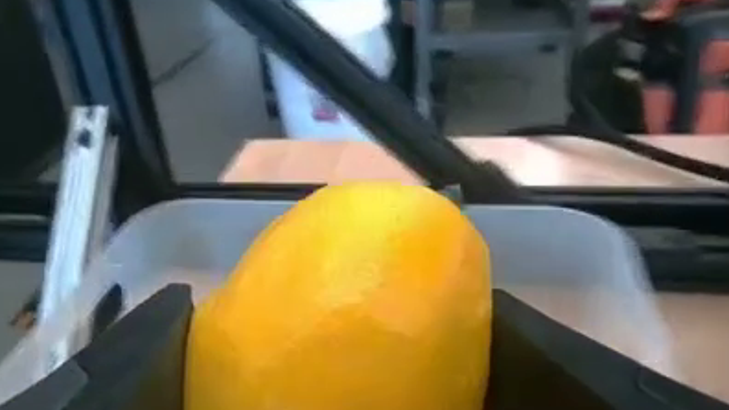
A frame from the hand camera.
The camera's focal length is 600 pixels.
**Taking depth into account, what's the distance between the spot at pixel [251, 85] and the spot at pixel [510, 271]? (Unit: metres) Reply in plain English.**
The 3D distance between the spot at pixel [251, 85] and the spot at pixel [510, 271] comes to 2.719 metres.

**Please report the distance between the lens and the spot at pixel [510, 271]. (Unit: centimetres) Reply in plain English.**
In camera coordinates, the spot at pixel [510, 271] has a depth of 24.7 centimetres.

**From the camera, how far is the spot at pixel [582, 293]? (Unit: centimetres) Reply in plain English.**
The spot at pixel [582, 293] lies at roughly 23.1 centimetres from the camera.

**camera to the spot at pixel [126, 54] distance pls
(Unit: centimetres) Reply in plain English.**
The spot at pixel [126, 54] is at a depth of 28.7 centimetres.

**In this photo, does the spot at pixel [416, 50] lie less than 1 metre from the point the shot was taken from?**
nope

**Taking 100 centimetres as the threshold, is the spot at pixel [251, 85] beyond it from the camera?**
yep

